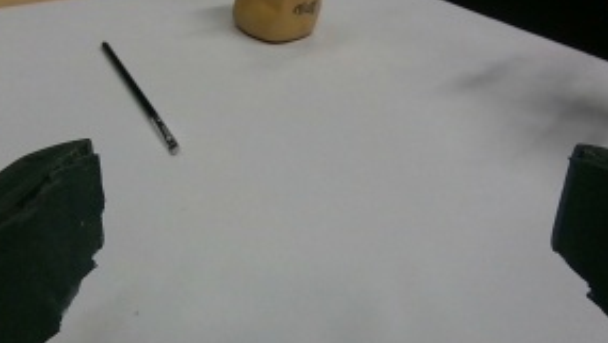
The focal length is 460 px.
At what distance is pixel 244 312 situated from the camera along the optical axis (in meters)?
0.194

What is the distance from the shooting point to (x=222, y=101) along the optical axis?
32.0 cm

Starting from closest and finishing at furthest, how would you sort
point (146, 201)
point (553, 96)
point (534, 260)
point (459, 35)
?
1. point (146, 201)
2. point (534, 260)
3. point (553, 96)
4. point (459, 35)

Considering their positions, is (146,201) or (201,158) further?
(201,158)

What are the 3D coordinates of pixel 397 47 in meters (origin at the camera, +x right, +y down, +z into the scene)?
(0.094, -0.125, 0.463)

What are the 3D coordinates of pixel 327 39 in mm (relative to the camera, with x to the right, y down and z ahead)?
(23, -130, 446)

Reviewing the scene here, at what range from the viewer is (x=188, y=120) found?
294 mm

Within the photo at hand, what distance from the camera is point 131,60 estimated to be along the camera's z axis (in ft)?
1.114

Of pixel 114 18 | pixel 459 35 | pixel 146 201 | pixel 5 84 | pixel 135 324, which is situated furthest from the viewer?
pixel 459 35

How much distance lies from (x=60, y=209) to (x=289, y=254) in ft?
0.509

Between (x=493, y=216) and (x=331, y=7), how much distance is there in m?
0.337

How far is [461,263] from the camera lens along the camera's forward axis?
0.799 ft

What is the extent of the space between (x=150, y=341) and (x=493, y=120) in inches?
12.26

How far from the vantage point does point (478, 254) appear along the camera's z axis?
0.251m

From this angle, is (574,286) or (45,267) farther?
(574,286)

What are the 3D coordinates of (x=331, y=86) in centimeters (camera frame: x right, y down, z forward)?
(2.2, -6.9, 37.1)

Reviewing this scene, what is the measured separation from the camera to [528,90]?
438 mm

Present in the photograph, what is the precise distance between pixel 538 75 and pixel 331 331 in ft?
1.289

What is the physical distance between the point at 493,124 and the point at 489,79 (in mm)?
91

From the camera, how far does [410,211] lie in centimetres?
26.7

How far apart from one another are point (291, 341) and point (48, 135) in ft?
0.588

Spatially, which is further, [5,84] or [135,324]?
[5,84]

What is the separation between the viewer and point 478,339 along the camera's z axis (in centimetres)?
20.8
